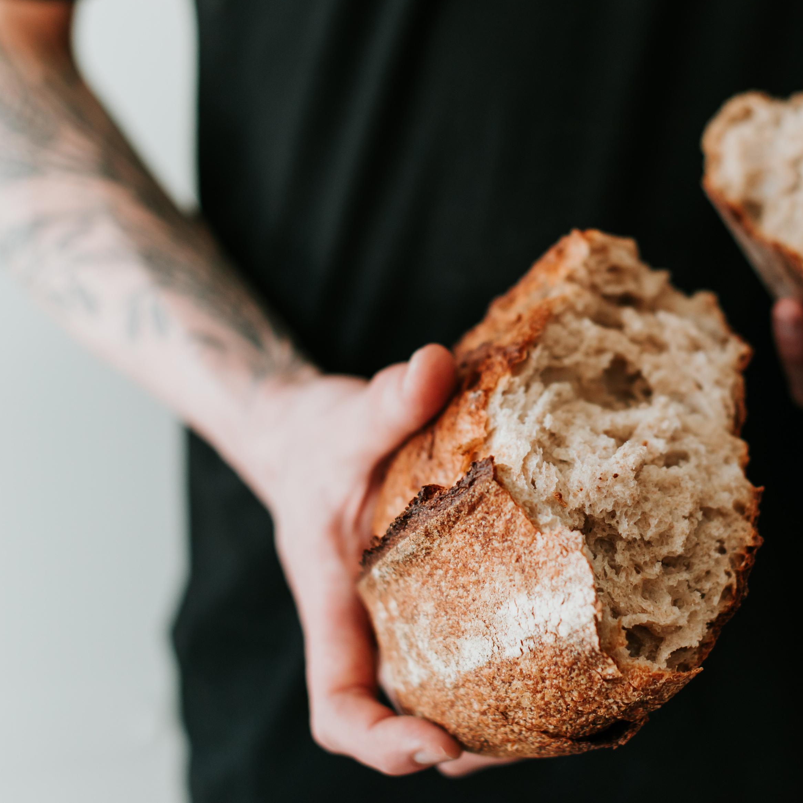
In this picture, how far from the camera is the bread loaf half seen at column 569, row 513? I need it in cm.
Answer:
roughly 30.7cm
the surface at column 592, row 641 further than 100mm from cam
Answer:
yes
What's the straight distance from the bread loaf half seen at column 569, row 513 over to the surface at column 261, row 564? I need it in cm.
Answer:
roughly 19.5cm
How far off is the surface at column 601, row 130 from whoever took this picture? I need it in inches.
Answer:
roughly 16.6in
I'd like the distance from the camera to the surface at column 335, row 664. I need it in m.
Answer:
roughly 0.347m
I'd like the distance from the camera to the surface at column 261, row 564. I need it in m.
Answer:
roughly 0.447m
